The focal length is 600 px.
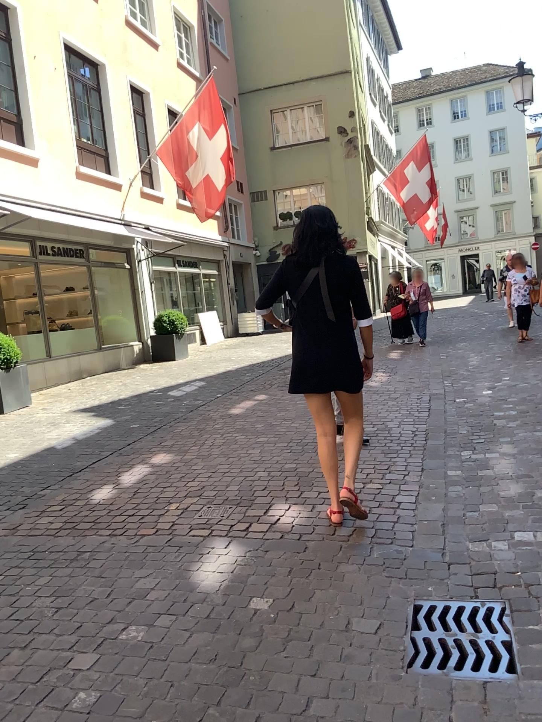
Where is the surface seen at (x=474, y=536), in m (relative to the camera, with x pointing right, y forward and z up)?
(1.02, 3.04, -0.89)

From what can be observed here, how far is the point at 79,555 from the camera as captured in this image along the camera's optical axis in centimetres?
318

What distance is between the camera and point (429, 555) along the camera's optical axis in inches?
114

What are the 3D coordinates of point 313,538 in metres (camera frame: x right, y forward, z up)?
(0.22, 3.16, -0.94)

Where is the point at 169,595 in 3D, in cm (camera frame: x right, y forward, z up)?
(-45, 266, -104)

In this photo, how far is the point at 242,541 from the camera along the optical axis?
10.4ft

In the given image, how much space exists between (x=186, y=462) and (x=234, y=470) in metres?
0.55

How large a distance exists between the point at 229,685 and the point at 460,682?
765mm

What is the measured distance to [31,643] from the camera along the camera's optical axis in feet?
7.77

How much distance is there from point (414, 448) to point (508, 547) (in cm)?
181

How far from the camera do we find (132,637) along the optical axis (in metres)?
2.35

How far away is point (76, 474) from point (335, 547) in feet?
8.67

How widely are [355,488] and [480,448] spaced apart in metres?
1.14

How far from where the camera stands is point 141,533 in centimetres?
343

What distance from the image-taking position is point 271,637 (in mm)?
2291

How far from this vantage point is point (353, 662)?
2107 millimetres

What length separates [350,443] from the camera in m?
3.32
